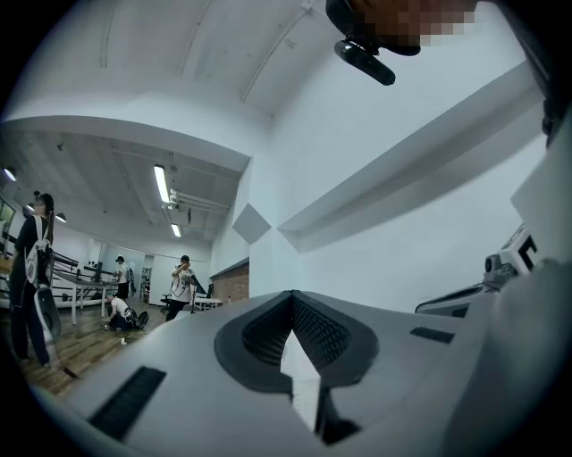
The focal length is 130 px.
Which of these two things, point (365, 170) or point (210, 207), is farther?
point (210, 207)

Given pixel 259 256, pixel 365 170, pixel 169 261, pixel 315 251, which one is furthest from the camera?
pixel 169 261

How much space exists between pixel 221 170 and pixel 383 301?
2.716 metres

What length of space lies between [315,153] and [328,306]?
2.214 feet

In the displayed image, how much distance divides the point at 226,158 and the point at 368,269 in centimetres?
122.4

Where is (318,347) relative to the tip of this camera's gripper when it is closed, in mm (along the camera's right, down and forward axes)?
(12, 27, -39)

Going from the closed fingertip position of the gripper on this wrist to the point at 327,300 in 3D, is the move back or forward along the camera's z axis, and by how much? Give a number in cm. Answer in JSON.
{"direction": "back", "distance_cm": 2.1}

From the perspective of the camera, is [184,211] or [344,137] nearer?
[344,137]

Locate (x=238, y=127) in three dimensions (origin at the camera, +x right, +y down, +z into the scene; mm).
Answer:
(-471, -943, 1059)

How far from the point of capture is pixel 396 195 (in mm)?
419

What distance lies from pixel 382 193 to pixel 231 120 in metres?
1.396

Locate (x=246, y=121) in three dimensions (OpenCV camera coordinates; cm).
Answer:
(-43.3, -108.7, 115.2)

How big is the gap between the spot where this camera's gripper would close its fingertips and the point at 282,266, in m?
0.623

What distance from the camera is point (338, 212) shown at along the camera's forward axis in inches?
25.09

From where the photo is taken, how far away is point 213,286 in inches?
159.37

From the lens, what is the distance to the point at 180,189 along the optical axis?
103.43 inches

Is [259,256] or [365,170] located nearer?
[365,170]

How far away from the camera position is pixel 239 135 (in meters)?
1.029

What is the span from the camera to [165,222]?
13.558 ft

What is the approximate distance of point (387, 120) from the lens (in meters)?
0.313

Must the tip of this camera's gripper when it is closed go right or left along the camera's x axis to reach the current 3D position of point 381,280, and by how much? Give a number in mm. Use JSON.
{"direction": "right", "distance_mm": 328}

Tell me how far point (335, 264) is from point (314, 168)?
46.3 cm

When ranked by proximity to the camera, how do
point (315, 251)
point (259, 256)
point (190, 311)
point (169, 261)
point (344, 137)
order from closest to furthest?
point (344, 137) < point (315, 251) < point (259, 256) < point (190, 311) < point (169, 261)

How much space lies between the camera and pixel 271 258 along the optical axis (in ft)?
2.347

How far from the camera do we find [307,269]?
73.9 centimetres

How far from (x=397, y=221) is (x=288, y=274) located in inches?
22.25

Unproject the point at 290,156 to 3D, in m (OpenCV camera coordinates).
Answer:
(0.017, -0.458, 0.818)
